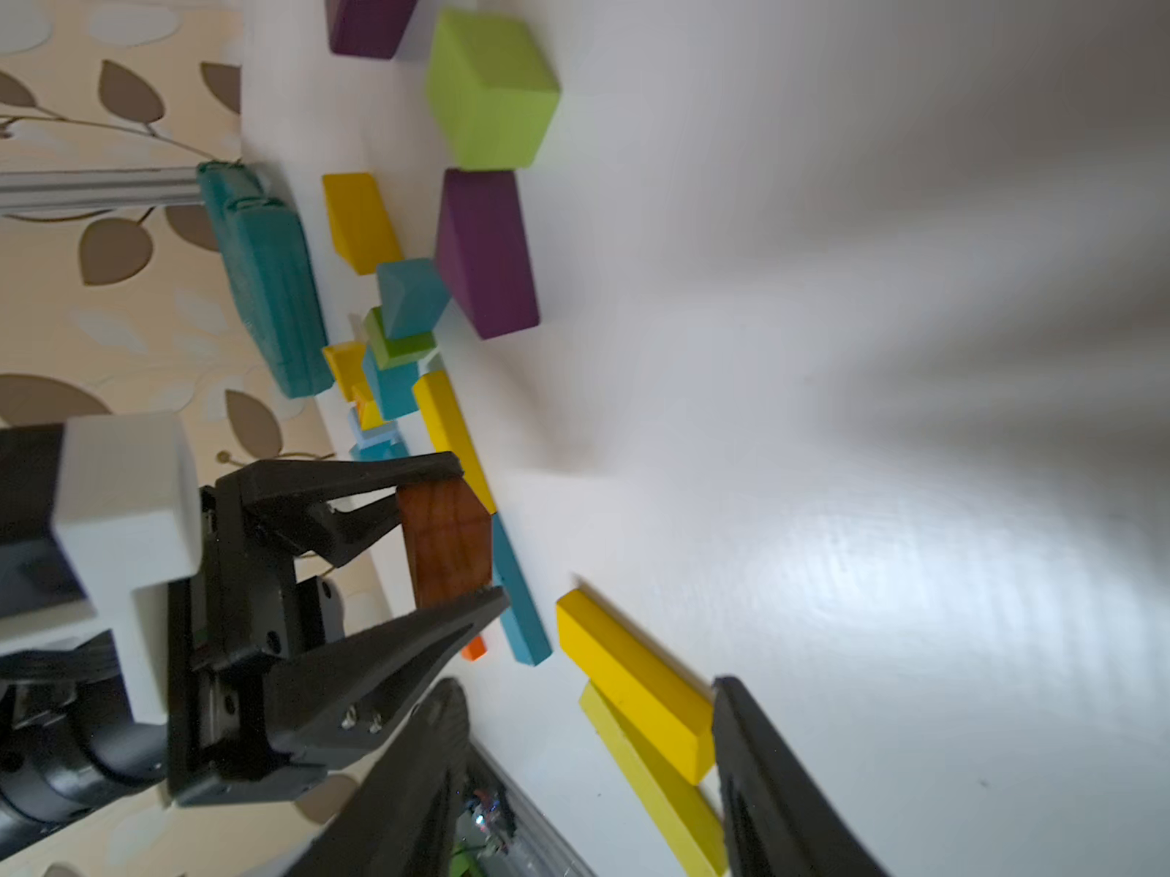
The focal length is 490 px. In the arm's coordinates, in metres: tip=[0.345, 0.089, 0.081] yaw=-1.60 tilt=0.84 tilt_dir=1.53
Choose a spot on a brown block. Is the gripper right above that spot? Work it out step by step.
Brown block: at (445, 547)
Going straight down, the gripper lands at: (776, 542)
Offset right in the image ≈ -0.109 m
Offset up in the image ≈ -0.041 m
Image right, in the arm's axes = (cos(yaw), sin(yaw)) = (cos(-1.60), sin(-1.60)) = (-0.029, -1.000)
Image up, in the arm's axes = (-sin(yaw), cos(yaw)) = (1.000, -0.029)
Move = offset right * image right + offset up * image up = -0.109 * (-0.029, -1.000) + (-0.041) * (1.000, -0.029) = (-0.038, 0.110) m
New position = tip + move = (0.345, 0.089) + (-0.038, 0.110) = (0.307, 0.199) m
Length of the move = sqrt((-0.038)^2 + 0.110^2) = 0.116 m
Lined up (within 0.02 m)? 0.116 >= 0.02, so no
